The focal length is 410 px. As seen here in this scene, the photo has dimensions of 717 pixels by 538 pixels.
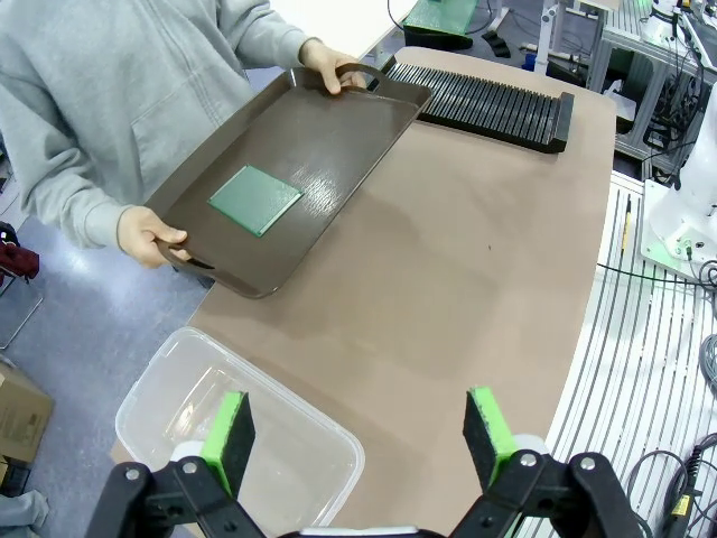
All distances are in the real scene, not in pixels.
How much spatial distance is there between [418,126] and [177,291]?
1.39 m

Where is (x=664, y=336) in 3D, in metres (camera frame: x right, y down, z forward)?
(0.618, 0.126, 0.645)

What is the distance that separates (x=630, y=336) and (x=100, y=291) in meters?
2.21

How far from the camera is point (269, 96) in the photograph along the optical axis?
2.158ft

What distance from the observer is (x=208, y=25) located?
0.60 meters

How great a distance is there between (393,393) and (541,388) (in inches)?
8.42

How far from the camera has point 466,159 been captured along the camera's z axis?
0.75 m

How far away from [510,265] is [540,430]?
0.874 ft

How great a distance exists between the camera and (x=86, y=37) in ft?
1.44

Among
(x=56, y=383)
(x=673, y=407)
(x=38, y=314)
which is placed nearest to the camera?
(x=673, y=407)

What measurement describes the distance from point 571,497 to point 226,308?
63.8 centimetres

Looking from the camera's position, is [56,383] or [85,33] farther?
[56,383]

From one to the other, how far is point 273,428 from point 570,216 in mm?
608

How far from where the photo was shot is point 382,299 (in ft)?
2.05

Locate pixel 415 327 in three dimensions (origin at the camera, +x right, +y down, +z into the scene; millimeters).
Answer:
(84, 79, 595)

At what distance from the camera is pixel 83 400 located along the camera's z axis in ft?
4.98

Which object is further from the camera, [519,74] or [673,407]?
[519,74]

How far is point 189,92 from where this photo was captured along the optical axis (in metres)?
0.61

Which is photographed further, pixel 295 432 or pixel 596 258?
pixel 596 258

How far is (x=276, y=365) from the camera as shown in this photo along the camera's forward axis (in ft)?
1.95

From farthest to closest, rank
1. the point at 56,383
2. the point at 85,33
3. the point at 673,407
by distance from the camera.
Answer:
the point at 56,383
the point at 673,407
the point at 85,33

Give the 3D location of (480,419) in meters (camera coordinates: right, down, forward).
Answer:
(0.037, 0.045, 0.116)

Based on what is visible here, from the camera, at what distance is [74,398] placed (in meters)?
1.53
